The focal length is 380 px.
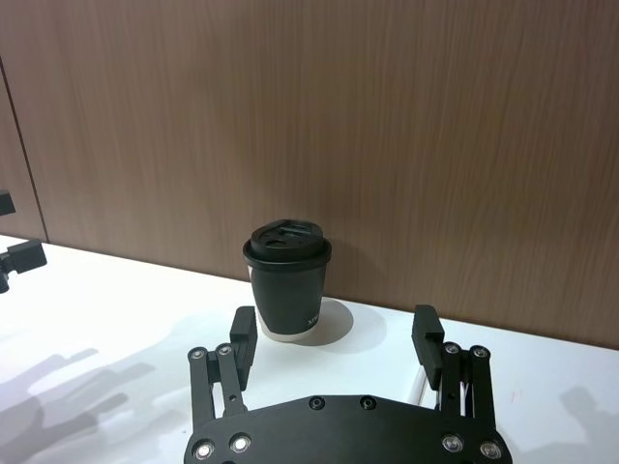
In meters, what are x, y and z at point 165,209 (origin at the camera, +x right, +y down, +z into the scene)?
(-0.198, -0.032, 0.517)

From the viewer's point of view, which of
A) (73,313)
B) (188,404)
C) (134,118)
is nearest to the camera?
(188,404)

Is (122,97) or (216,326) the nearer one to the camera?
(216,326)

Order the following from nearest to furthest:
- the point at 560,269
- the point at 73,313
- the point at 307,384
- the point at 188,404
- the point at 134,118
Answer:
1. the point at 188,404
2. the point at 307,384
3. the point at 560,269
4. the point at 73,313
5. the point at 134,118

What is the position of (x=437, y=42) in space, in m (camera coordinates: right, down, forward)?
(0.114, -0.172, 0.340)

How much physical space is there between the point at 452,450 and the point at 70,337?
0.423 meters

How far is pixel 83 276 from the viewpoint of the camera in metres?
0.525

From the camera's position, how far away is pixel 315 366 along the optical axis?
36.2cm

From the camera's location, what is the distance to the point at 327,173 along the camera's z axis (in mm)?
422

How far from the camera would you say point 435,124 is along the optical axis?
0.366m

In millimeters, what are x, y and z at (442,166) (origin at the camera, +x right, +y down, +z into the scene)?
(131, -66, 378)

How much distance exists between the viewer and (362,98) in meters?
0.380

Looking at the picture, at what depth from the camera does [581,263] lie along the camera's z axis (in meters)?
0.366

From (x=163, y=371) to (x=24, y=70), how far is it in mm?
451

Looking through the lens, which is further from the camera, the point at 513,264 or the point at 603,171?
the point at 513,264

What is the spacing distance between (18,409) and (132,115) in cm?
33.8

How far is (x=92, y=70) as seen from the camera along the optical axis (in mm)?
472

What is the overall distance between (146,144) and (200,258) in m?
0.166

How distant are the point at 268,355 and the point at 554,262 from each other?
0.299 meters

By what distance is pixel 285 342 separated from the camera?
0.395 metres

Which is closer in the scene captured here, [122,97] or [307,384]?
[307,384]

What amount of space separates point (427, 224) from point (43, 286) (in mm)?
497

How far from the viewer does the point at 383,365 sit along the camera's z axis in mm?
364
